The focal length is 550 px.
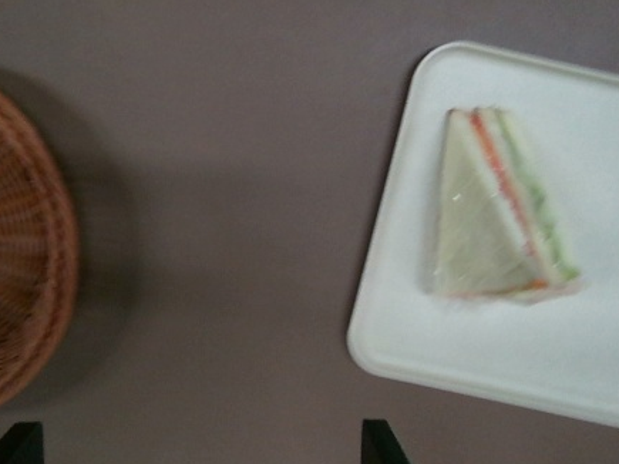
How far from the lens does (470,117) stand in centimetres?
41.6

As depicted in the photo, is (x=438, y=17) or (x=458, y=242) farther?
(x=458, y=242)

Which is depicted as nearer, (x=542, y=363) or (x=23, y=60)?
(x=23, y=60)

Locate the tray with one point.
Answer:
[618, 328]

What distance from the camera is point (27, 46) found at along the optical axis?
1.326ft

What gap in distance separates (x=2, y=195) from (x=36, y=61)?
0.349 feet

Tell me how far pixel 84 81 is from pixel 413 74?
251mm

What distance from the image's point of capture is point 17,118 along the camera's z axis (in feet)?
1.188

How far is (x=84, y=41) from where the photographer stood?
15.92 inches

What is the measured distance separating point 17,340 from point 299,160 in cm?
26.3

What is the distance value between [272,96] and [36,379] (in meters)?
0.311

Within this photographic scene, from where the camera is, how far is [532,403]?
472mm

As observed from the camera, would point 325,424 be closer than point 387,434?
No

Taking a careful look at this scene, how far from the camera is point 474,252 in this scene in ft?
1.422

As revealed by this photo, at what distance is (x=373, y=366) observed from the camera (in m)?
0.459

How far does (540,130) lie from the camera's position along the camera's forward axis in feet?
1.398

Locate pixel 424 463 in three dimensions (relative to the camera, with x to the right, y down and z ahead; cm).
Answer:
(9.8, 19.7, 48.5)

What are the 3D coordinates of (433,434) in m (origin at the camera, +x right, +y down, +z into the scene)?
(0.104, 0.171, 0.479)
